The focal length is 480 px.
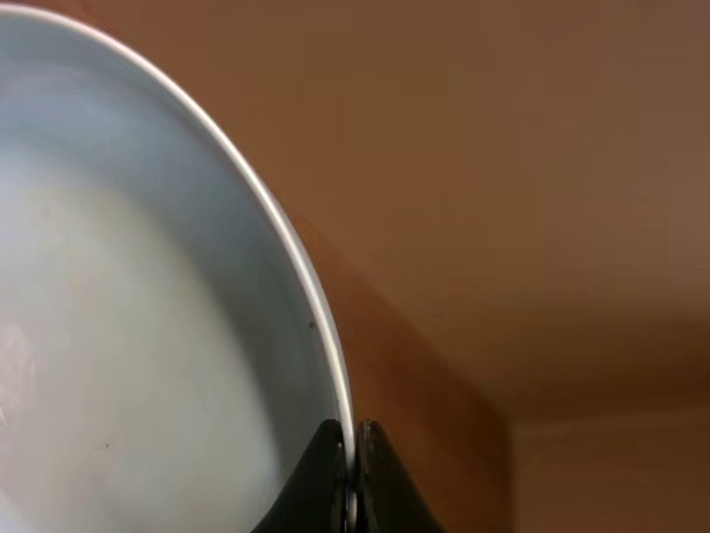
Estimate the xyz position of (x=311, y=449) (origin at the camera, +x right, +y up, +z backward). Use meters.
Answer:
(-0.007, -0.030, -0.078)

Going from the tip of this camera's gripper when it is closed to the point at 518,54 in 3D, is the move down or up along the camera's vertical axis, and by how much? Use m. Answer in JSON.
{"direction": "up", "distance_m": 0.216}

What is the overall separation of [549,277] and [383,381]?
26.0 cm

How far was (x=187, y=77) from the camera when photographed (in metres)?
0.479

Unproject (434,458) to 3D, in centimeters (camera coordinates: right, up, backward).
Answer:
(11.7, -28.3, -71.1)

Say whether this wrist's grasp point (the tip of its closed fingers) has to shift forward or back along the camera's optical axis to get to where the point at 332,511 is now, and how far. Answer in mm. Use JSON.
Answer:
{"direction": "back", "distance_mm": 33}

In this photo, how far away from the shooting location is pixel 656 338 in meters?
0.690

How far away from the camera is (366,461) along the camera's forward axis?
74 mm

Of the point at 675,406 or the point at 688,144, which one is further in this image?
the point at 675,406

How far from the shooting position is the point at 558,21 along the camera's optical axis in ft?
1.261

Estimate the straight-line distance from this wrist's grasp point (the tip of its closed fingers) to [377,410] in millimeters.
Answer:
558

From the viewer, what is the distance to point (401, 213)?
579 millimetres

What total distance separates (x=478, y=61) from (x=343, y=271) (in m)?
0.327

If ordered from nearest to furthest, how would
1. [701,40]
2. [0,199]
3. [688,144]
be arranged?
1. [0,199]
2. [701,40]
3. [688,144]

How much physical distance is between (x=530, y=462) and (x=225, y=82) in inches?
33.42

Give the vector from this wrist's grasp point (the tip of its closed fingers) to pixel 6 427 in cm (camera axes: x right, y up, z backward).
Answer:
(-8.5, -0.5, -2.2)

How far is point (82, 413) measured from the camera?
11.2 centimetres

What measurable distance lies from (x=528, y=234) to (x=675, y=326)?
0.279 metres

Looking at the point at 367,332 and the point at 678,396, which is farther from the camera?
the point at 678,396

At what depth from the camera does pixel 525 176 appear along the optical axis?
50.7cm

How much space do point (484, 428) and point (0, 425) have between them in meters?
0.868

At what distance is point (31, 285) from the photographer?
11.4 cm

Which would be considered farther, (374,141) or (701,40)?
(374,141)

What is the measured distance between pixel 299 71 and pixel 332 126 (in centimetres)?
6.5

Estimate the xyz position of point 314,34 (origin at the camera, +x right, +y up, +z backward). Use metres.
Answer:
(-0.036, 0.206, -0.425)

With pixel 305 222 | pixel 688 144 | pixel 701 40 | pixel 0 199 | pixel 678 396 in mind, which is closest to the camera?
pixel 0 199

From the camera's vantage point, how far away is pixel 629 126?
44.5 centimetres
